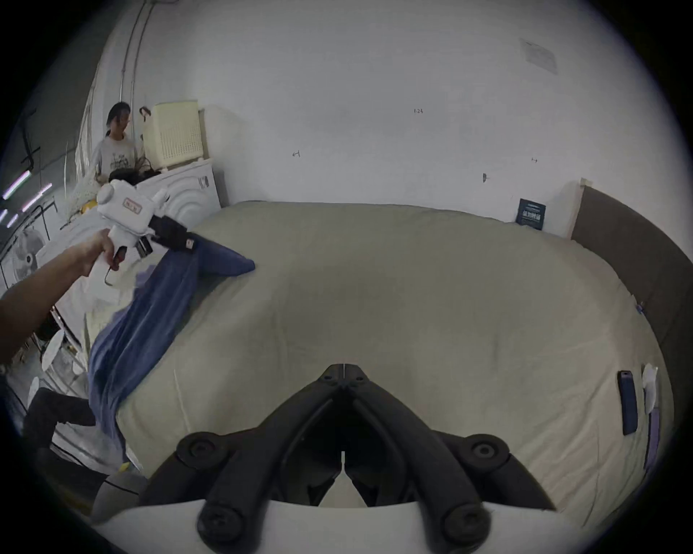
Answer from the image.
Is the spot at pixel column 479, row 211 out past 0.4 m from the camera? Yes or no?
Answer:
Yes.
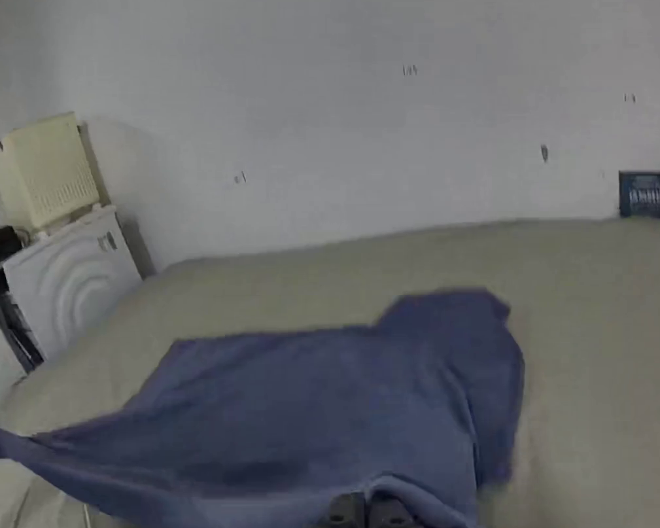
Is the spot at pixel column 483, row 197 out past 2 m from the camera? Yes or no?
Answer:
No.
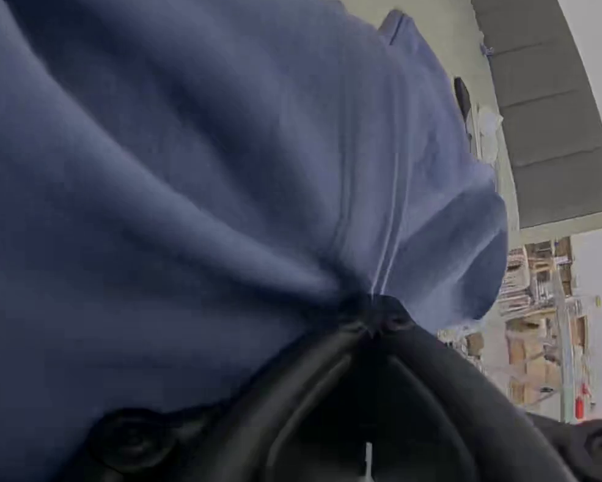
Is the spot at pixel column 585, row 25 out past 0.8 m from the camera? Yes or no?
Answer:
Yes.
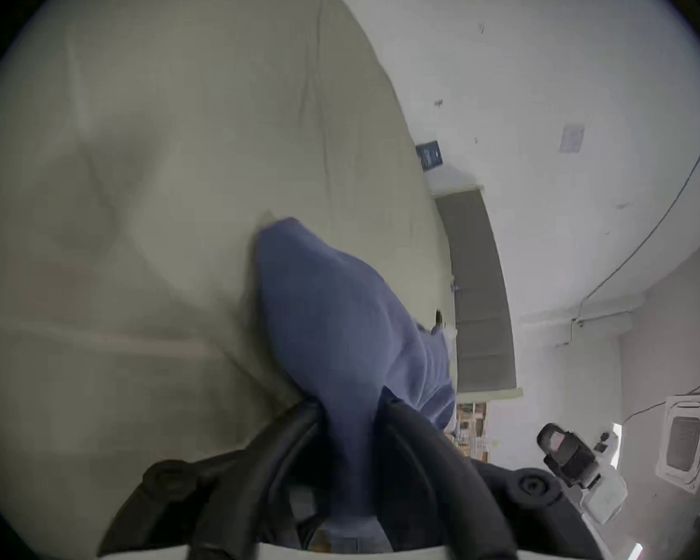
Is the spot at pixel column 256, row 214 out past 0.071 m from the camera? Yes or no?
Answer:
Yes.
